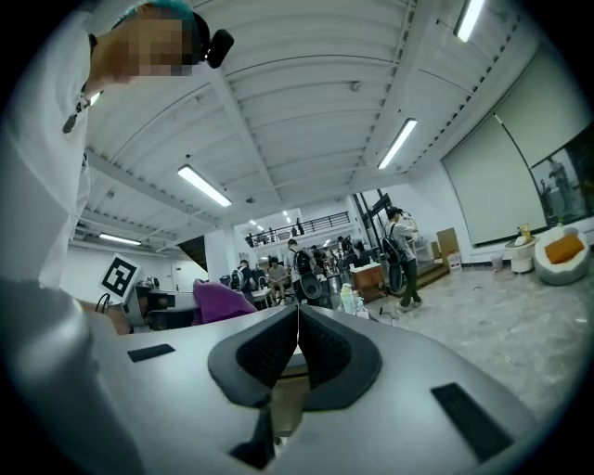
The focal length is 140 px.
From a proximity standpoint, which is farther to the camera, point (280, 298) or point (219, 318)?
point (280, 298)

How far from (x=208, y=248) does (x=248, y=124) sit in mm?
3357

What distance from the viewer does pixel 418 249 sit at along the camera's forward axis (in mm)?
3195

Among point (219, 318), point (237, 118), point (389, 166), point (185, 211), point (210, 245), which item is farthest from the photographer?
point (210, 245)

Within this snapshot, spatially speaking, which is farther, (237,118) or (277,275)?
(277,275)

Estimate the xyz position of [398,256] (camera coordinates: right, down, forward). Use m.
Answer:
(1.505, 0.303, 1.845)

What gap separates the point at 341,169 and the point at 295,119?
1507mm

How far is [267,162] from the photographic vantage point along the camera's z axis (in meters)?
2.104

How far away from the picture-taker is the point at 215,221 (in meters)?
3.412

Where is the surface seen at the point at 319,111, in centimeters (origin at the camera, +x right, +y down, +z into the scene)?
(26.1, -155.3, 139.5)

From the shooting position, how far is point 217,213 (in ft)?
10.576

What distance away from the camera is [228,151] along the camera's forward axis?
1656 millimetres

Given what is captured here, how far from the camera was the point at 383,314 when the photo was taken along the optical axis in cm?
192.9

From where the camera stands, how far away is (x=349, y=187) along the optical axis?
3.394m

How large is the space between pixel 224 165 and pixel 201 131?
680 millimetres

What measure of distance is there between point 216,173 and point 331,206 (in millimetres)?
3698

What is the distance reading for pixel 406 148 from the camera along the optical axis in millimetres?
2274

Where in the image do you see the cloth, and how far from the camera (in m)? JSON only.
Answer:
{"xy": [222, 302], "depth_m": 0.191}
